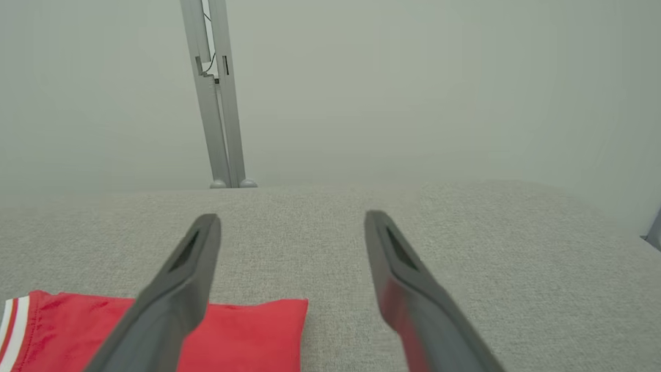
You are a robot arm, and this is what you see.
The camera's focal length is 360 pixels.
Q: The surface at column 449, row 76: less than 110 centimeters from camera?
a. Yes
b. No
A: a
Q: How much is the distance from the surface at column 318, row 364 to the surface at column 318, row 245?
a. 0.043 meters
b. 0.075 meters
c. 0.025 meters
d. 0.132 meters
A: d
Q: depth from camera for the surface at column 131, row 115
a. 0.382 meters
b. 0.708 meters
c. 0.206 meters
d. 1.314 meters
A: b
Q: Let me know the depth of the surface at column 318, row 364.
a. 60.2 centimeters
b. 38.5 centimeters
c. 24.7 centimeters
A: c
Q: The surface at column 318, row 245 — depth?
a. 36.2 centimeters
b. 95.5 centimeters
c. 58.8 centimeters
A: a
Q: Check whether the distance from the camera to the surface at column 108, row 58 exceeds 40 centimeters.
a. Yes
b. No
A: a
